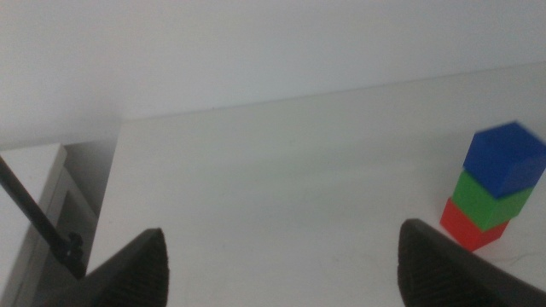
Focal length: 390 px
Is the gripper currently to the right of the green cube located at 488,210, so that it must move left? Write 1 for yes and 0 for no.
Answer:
0
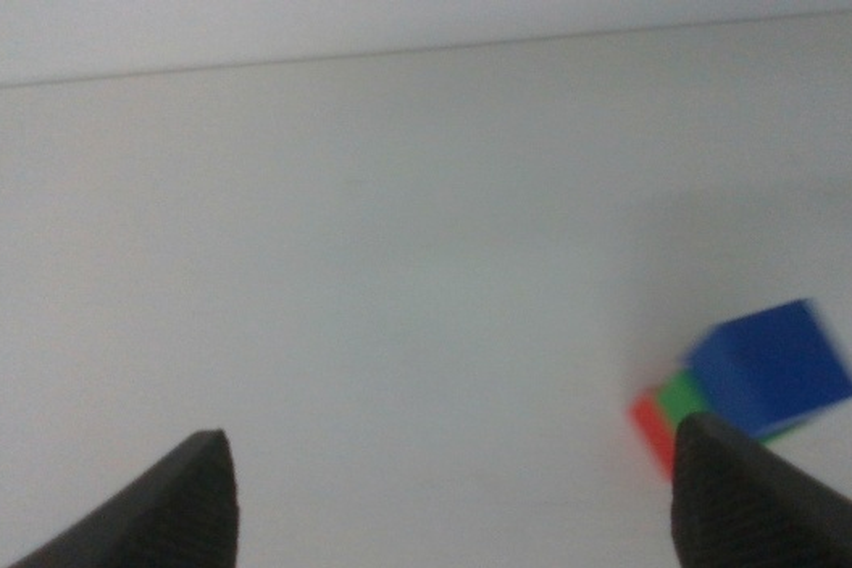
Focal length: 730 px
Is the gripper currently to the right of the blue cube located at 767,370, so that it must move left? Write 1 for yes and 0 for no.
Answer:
0
